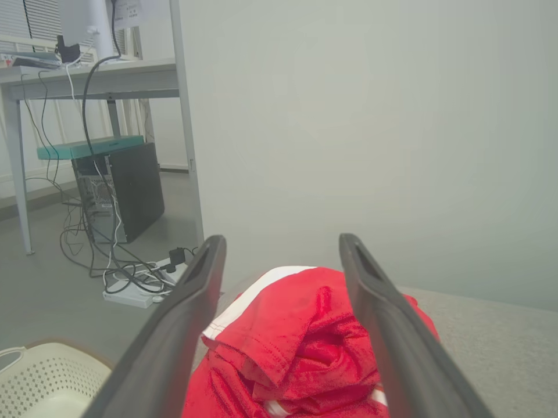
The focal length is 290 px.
* **Distance (pixel 256,223, pixel 422,339) (inches):** 28.7
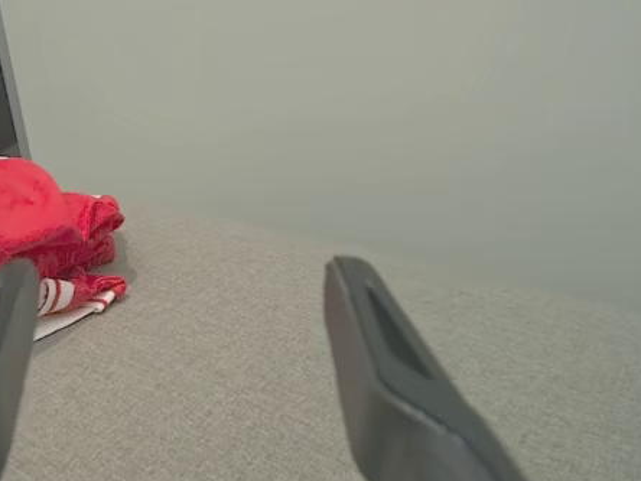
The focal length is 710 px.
* **Distance (pixel 621,386, pixel 67,360) (inches):** 10.2
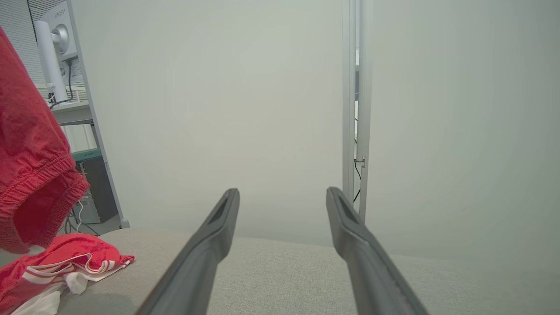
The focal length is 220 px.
* **Distance (pixel 176,205, pixel 247,169) (inches):** 13.8
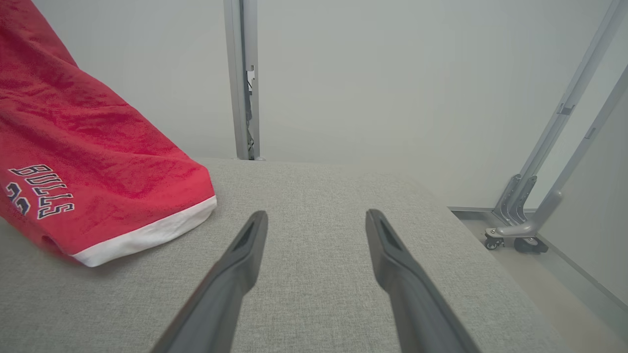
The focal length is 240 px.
* **Distance (pixel 309,83, pixel 106,247) (inches):** 23.4
